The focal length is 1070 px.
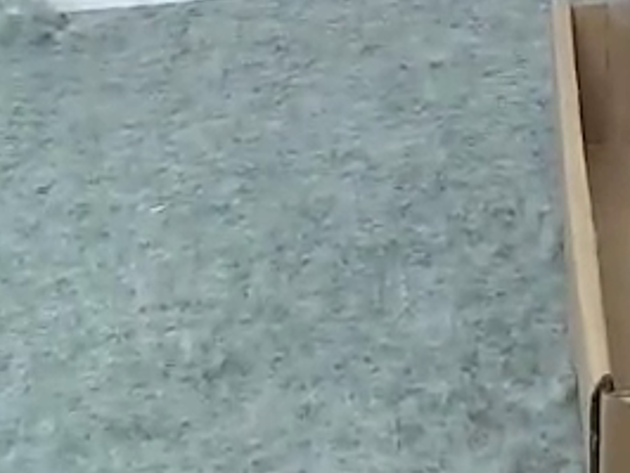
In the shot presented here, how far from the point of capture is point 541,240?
1.074 feet

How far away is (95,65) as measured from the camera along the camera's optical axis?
46.7 cm

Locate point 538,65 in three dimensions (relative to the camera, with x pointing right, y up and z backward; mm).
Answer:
(83, 64, -399)

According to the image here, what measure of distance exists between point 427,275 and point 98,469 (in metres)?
0.111

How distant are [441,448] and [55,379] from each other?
0.123 m

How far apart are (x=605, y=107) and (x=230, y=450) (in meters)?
0.169

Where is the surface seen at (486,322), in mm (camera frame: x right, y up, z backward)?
(50, -25, -306)

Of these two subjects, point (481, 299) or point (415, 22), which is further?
point (415, 22)

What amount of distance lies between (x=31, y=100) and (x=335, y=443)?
0.781 ft

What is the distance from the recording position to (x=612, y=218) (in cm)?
33.1

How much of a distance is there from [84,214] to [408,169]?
115mm

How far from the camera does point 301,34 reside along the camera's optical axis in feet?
1.481

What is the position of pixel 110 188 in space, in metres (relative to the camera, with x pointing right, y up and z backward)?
(-0.073, 0.017, -0.400)

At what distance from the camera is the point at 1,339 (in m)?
0.348

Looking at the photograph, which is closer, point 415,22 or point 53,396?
point 53,396

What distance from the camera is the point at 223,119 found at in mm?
416

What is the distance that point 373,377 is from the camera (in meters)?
0.297

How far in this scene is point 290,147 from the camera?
1.291 ft

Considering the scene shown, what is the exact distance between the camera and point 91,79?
18.09 inches

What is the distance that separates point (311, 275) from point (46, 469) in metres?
0.097
